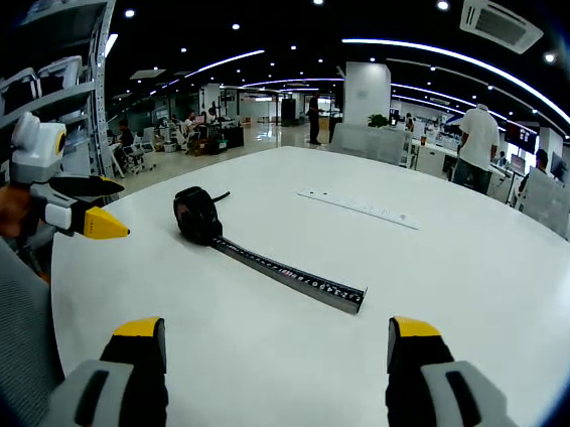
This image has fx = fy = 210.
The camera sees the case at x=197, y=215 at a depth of 31 cm.
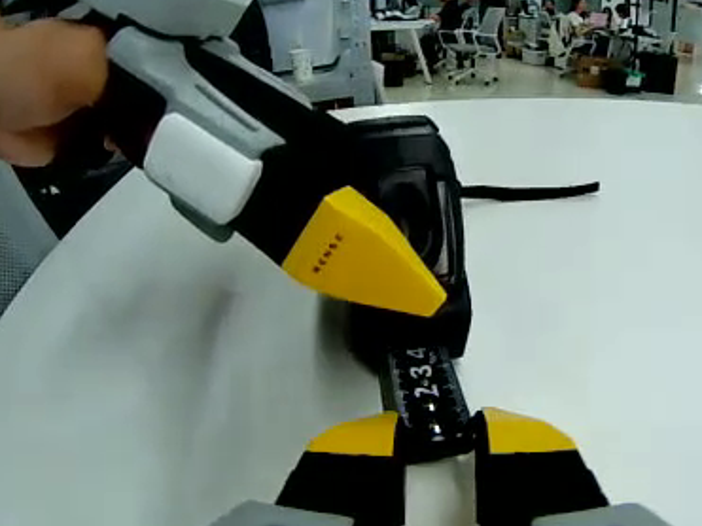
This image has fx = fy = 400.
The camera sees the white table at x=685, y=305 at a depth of 15 cm.
